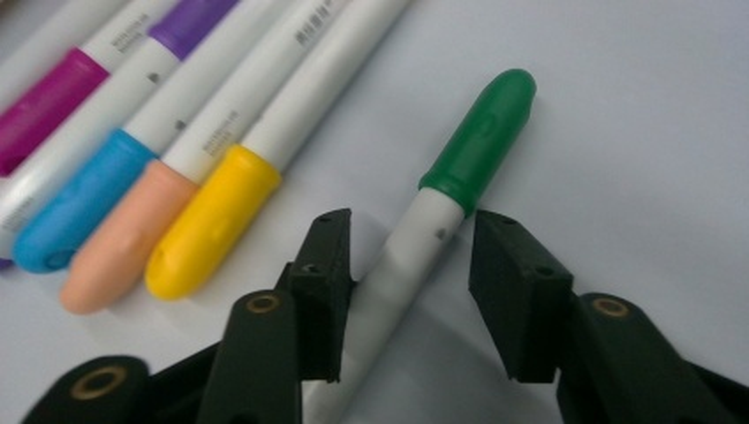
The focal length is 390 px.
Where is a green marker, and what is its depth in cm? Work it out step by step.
Location: (456, 181)
Edge pixels: (393, 233), (436, 258)
Size in the image = sqrt((436 - 393)^2 + (258 - 233)^2) = 50 px
True size: about 1.4 cm
Depth = focal length * true size / size in the image = 390 * 1.4 / 50 = 10.9 cm
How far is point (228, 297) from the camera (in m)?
0.116
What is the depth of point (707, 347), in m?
0.104
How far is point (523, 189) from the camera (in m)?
0.119
